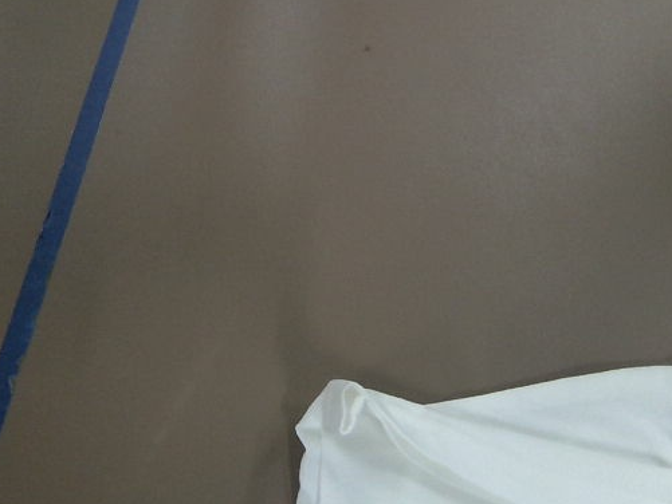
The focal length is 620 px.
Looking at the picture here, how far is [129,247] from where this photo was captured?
27.5cm

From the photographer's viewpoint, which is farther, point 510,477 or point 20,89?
point 20,89

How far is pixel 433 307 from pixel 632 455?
0.361 feet

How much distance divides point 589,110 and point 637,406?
0.153 m

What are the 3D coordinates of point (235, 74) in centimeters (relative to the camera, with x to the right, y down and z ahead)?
(-4.9, -8.7, 30.6)

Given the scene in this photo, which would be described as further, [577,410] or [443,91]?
[443,91]

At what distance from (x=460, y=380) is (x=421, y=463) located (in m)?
0.041

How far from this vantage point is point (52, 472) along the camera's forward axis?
0.806 ft

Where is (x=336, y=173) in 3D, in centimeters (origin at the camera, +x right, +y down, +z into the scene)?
(0.0, -3.8, 29.9)

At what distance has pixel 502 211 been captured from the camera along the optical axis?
306 mm

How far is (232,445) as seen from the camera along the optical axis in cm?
25.8

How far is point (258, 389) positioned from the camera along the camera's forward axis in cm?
26.6

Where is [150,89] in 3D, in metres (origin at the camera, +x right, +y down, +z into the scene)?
(-0.088, -0.077, 0.298)

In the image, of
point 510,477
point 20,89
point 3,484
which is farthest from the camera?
point 20,89

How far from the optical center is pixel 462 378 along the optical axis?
0.920ft

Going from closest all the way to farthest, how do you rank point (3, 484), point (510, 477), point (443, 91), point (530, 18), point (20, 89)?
1. point (3, 484)
2. point (510, 477)
3. point (20, 89)
4. point (443, 91)
5. point (530, 18)

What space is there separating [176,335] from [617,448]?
201 mm

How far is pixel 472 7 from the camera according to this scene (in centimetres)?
33.8

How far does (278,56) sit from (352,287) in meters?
0.123

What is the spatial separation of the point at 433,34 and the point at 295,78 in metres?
0.080

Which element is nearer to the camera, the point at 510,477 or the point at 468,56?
the point at 510,477

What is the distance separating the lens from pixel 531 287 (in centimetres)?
29.7

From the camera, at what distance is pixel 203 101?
300mm
